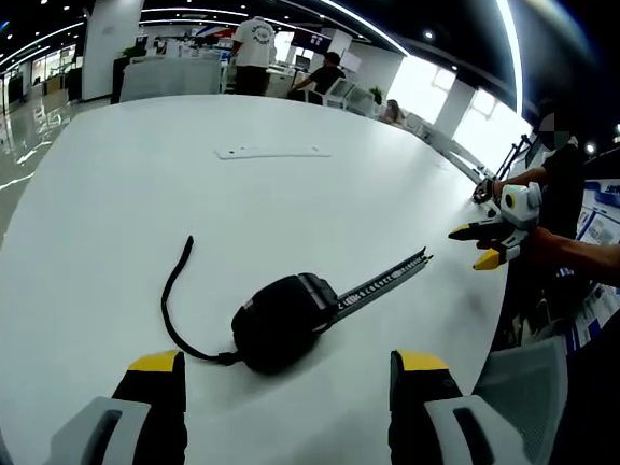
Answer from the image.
Seen from the camera, point (117, 164) lies at a depth of 29.9 cm.
A string stretched from point (390, 209) to point (161, 272) would measure 44.1 cm.
From the viewpoint of this photo, point (384, 87) is 493.8 cm away.
The photo places point (390, 209) at a depth of 47.7 cm.
Between point (161, 272) and point (278, 275), the object deeper in the scene is point (278, 275).
The estimated depth of point (338, 116) from the camera is 104.3 cm.
From the look of it, point (155, 283) is 19.5 cm from the camera.
